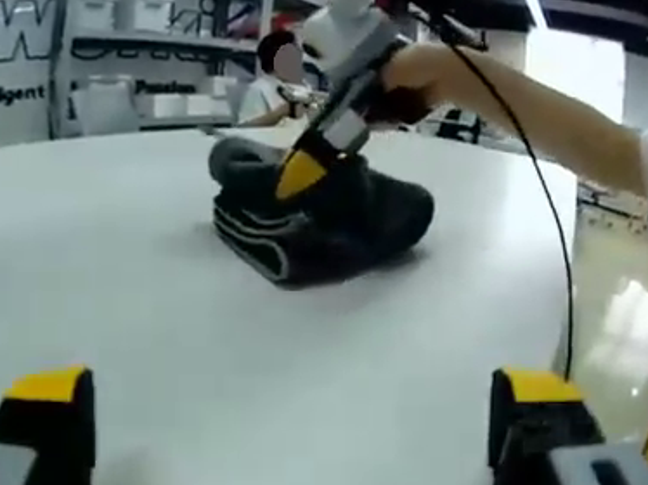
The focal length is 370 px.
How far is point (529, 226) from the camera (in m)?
0.485
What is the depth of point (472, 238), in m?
0.413
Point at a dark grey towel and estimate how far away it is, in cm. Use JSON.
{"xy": [361, 217], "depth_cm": 29.8}
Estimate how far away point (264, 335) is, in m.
0.214
